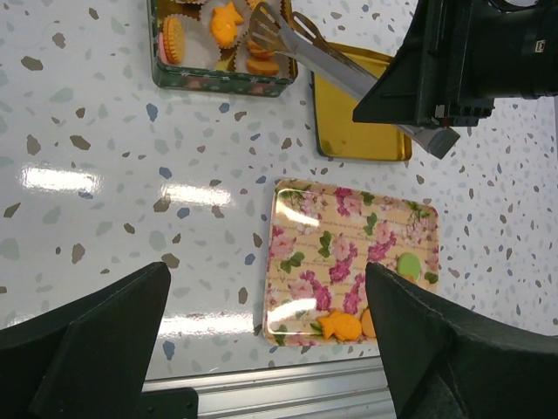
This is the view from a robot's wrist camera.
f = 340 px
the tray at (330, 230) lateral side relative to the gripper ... right
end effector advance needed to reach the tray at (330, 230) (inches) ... 8.6
